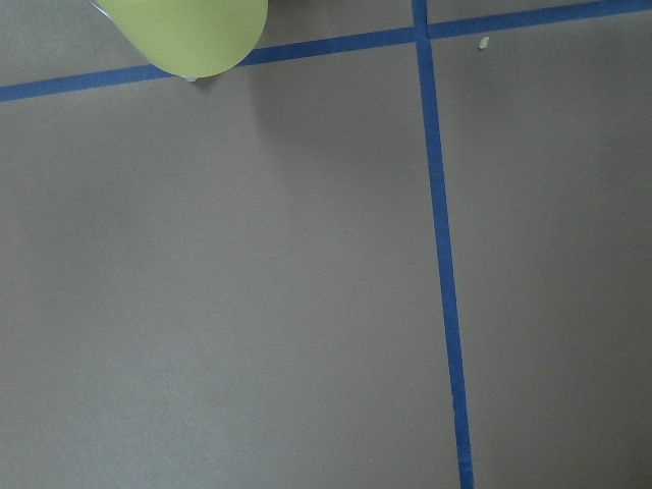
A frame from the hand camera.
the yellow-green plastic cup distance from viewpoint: 20.4 centimetres
